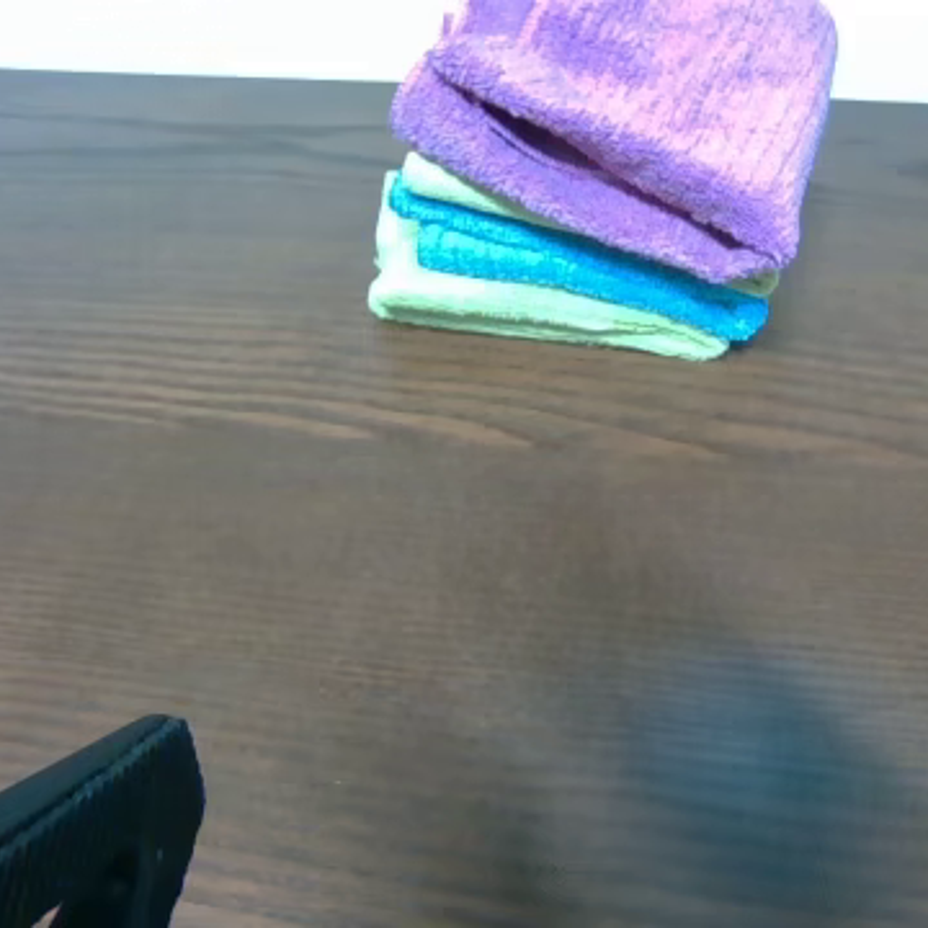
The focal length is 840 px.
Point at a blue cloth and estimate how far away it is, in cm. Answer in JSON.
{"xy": [483, 246], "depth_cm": 33.5}
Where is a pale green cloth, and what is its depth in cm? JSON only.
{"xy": [426, 297], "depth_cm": 34.7}
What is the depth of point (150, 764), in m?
0.087
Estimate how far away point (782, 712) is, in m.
0.245
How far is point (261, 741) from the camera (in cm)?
23.8
